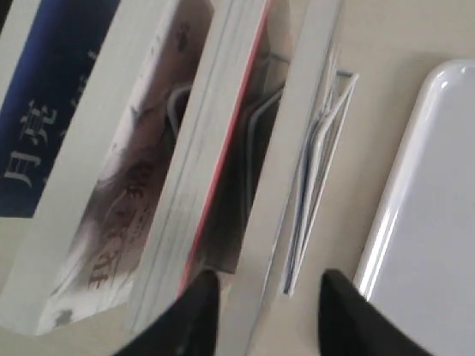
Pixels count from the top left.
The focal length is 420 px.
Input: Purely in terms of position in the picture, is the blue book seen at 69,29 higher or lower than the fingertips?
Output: In the picture, the blue book seen at 69,29 appears higher than the fingertips.
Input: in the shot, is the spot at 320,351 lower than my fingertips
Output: Yes.
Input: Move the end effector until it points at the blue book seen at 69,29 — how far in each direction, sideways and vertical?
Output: About 7.9 cm left and 7.2 cm up.
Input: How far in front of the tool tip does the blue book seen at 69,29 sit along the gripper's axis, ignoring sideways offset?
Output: 7.9 cm forward.
